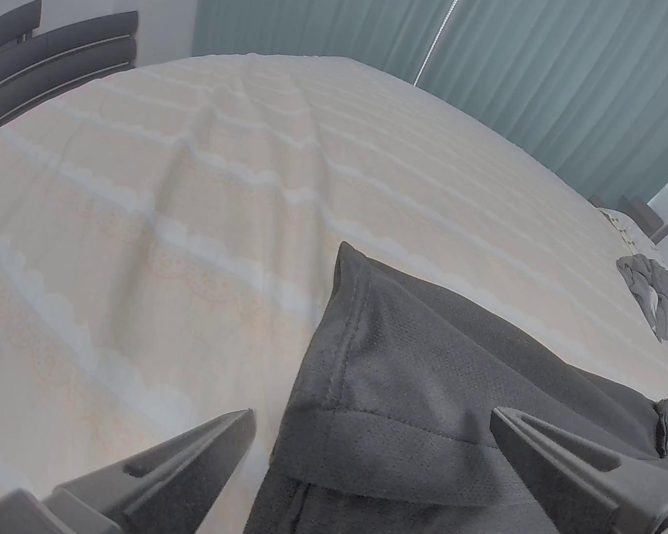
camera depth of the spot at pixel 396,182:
0.24 m
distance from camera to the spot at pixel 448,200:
0.25 m
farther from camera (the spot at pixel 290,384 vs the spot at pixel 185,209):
the spot at pixel 185,209
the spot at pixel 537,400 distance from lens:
0.11 m
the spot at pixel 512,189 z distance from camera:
0.38 m
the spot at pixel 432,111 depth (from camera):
0.61 m
